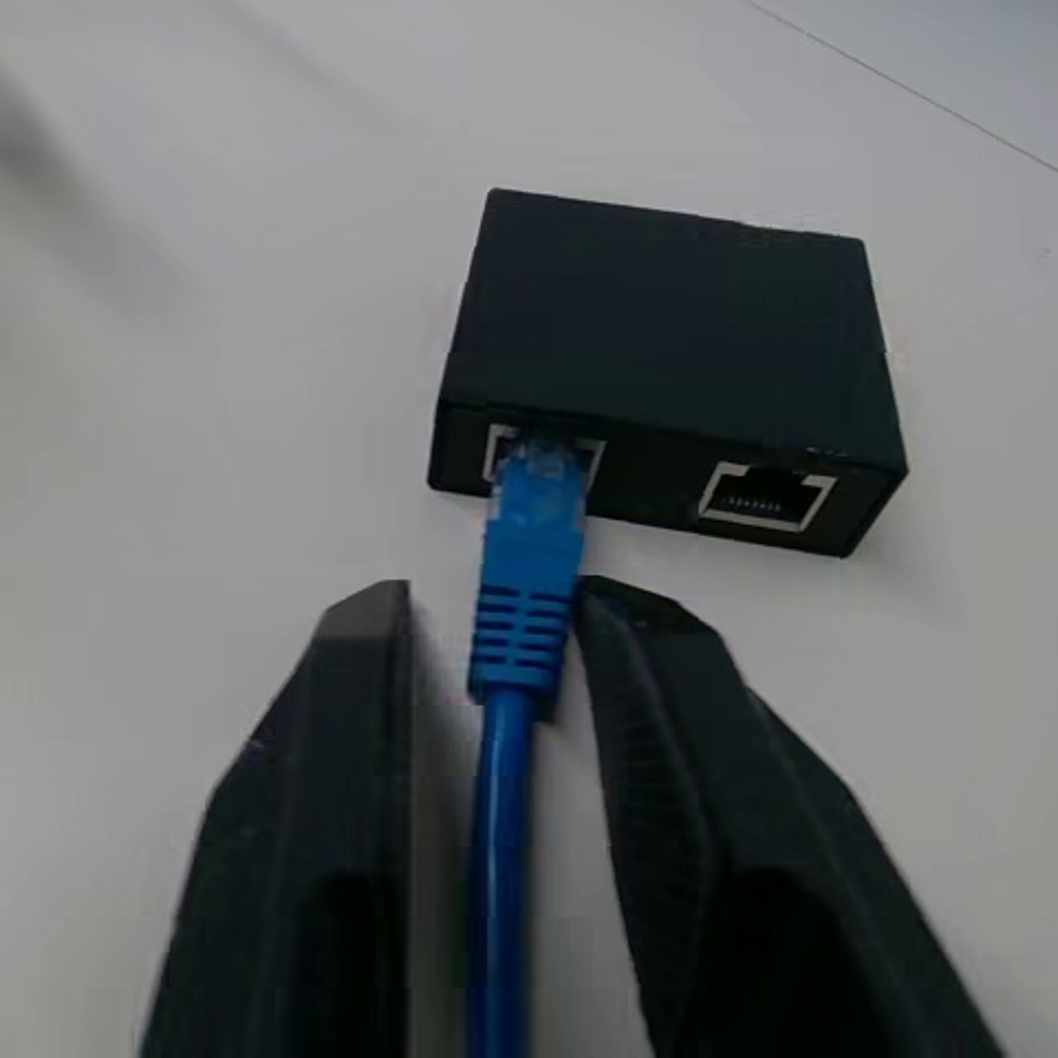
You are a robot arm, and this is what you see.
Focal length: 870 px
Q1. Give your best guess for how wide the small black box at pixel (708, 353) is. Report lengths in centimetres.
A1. 5.6 centimetres

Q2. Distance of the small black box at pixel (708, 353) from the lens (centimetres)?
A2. 11.0 centimetres

